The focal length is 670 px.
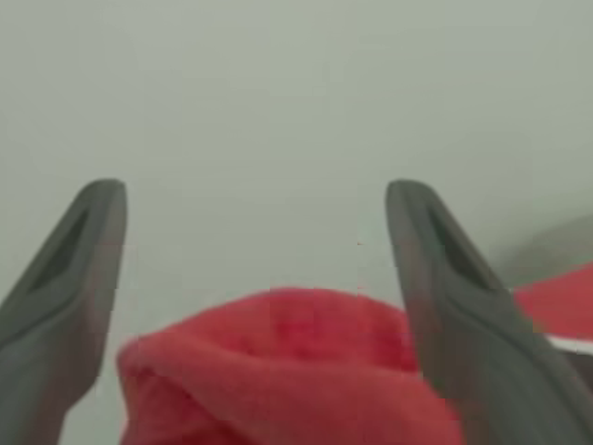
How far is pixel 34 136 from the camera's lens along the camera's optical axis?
1.541 feet

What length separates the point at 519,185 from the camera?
71.1cm

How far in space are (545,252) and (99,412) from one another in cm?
43.3

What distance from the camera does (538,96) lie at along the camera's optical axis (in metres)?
0.660

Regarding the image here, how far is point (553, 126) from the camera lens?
690 mm

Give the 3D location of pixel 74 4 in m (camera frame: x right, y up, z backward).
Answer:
(-0.151, 0.147, -0.436)

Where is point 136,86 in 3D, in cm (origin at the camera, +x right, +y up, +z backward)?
(-11.7, 9.9, -48.4)

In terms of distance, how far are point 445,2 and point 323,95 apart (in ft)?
0.441

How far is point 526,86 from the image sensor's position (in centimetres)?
64.7

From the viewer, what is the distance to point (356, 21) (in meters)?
0.535

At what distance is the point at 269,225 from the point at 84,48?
227 mm

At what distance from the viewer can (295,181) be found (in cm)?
58.8

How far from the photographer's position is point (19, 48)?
17.13 inches

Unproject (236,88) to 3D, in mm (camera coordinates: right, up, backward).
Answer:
(-46, 105, -519)

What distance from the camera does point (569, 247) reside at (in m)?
0.651

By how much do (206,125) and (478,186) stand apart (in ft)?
0.993
